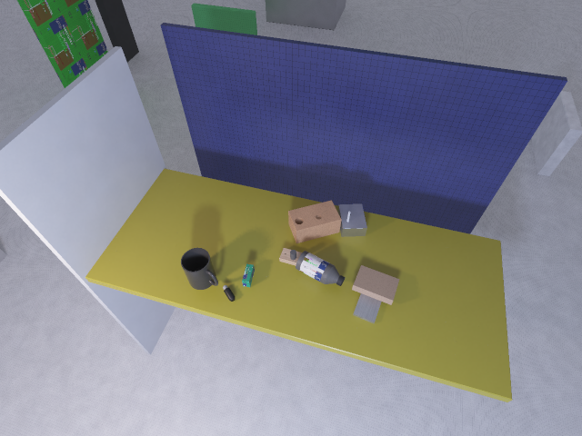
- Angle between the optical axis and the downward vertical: 39 deg
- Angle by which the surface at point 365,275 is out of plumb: 82 deg
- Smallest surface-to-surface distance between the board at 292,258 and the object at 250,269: 0.08m
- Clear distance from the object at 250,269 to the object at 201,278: 0.07m
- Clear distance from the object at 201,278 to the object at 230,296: 0.02m
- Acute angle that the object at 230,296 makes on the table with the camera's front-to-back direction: 33 deg
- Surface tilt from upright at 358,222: 89 deg
